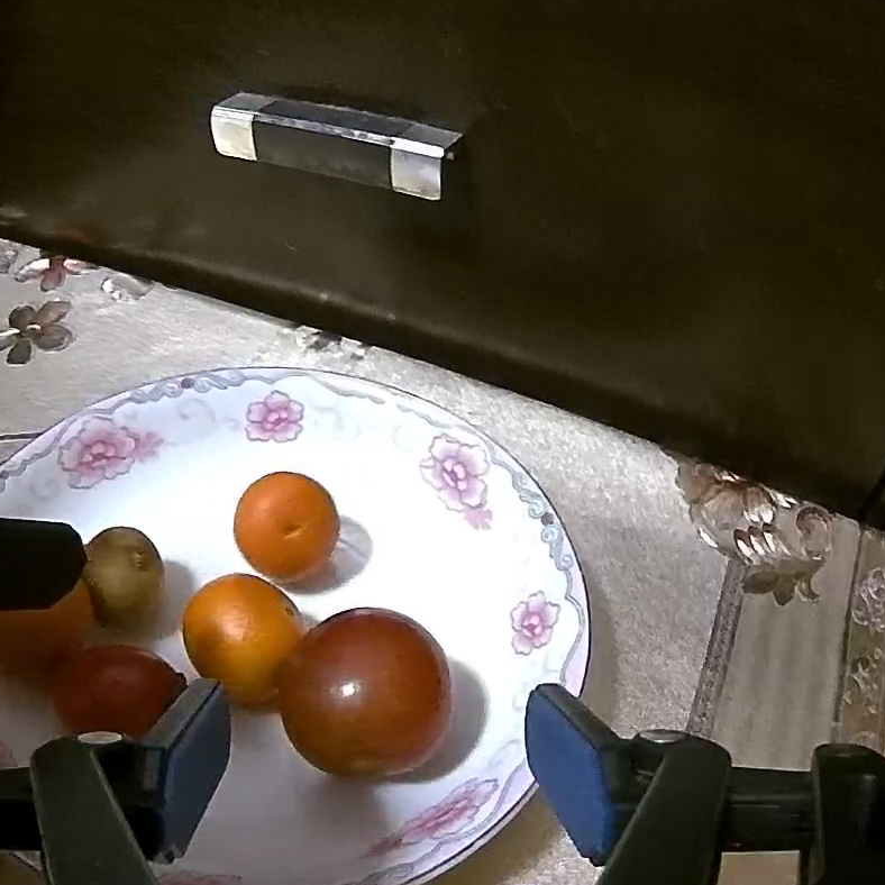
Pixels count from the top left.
Tell me the distance from the viewpoint to the dark red tomato @ x=367, y=682. Report lengths in centimetres. Tell me briefly.
=> 18.3 cm from the camera.
Judging by the image, how wide do you think the dark red tomato @ x=367, y=682 is, in centimetres? Tell me briefly.
=> Maybe 4.1 cm.
Any idea how far the flowered plate @ x=448, y=536 is from the dark red tomato @ x=367, y=682, in centimetres? Tell me briefly.
=> Straight line: 7.7 cm.
Report the depth value at the flowered plate. Report lengths in centimetres. Tell me briefly.
=> Depth: 25.0 cm.
